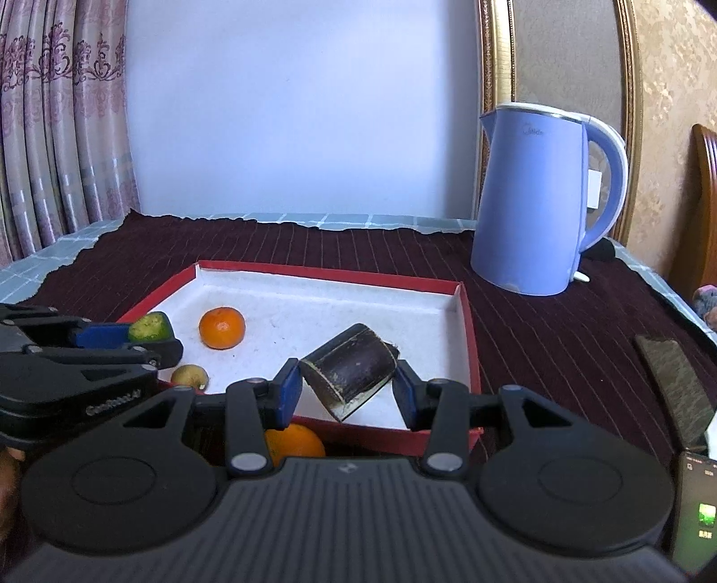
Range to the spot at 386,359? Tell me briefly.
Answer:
The camera is 0.131 meters from the spot at 386,359.
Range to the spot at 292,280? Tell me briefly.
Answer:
The camera is 0.370 meters from the spot at 292,280.
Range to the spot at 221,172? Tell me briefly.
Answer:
The camera is 0.978 meters from the spot at 221,172.
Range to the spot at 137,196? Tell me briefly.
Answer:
The camera is 1.107 meters from the spot at 137,196.
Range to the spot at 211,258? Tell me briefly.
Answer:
The camera is 0.487 meters from the spot at 211,258.
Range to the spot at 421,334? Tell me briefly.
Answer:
The camera is 0.309 meters from the spot at 421,334.
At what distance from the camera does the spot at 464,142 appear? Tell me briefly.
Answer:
Approximately 0.748 meters.
